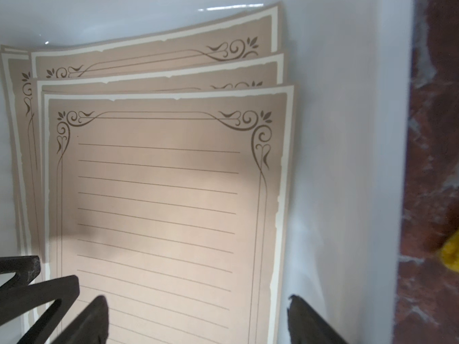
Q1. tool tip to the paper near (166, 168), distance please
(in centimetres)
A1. 8.6 cm

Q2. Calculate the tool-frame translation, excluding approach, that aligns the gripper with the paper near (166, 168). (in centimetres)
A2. left: 2.2 cm, then up: 2.1 cm

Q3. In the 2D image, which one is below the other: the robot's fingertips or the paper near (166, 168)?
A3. the robot's fingertips

